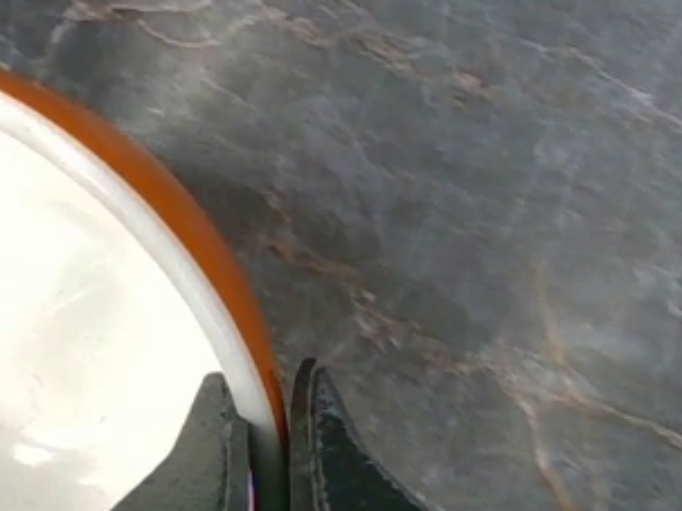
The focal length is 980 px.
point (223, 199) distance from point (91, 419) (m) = 0.061
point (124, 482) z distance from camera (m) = 0.169
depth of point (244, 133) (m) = 0.208
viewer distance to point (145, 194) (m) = 0.117
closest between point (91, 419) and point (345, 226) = point (91, 419)
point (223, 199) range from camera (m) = 0.210
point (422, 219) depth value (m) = 0.206
